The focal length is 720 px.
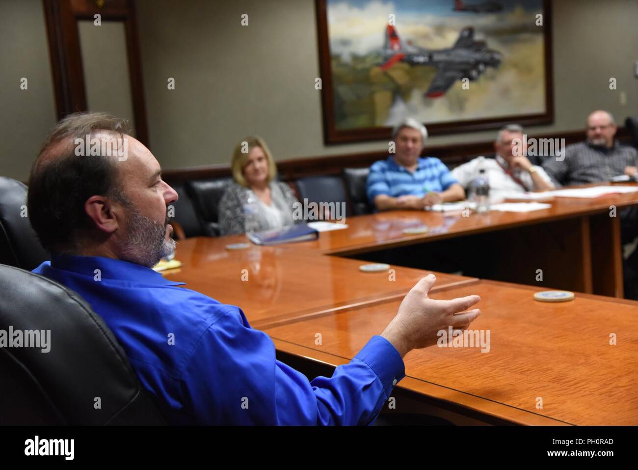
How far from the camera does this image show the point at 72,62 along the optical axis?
4586mm

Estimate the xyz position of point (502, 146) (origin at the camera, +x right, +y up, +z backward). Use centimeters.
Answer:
(130, 63, -511)

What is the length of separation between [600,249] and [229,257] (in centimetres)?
209

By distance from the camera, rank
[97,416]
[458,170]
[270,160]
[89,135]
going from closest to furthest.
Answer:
[97,416] → [89,135] → [270,160] → [458,170]

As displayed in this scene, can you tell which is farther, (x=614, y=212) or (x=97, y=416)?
(x=614, y=212)

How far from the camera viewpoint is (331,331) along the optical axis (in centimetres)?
180

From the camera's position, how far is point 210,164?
5.61 meters

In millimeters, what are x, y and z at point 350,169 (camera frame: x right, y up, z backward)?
(242, 499, -5523)

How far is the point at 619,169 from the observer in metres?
5.66

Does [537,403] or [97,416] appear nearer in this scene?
[97,416]

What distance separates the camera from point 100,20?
467 cm

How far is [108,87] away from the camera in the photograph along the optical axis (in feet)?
15.6

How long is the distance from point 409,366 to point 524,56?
6.08 meters

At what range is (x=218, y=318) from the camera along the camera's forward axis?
113cm

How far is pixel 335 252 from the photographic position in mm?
3070

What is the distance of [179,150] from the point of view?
547 cm

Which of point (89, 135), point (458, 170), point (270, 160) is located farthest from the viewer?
point (458, 170)

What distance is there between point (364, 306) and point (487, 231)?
161 centimetres

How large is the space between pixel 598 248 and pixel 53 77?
3.51 metres

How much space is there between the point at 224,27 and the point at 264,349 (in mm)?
4783

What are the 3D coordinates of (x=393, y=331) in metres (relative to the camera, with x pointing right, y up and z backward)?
(0.14, -0.18, -1.37)

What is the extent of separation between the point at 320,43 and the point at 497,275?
262 cm

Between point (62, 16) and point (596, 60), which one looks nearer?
point (62, 16)
